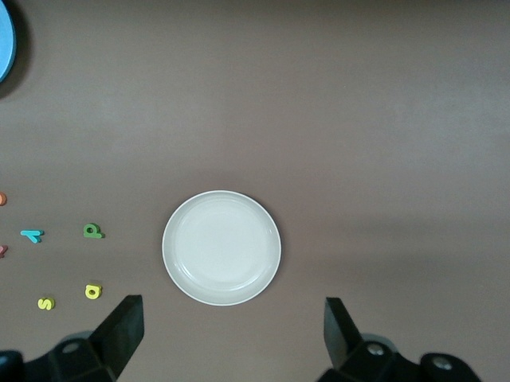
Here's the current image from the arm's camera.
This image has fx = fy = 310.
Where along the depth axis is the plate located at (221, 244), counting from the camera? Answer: Approximately 0.532 m
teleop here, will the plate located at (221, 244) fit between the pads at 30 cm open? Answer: Yes
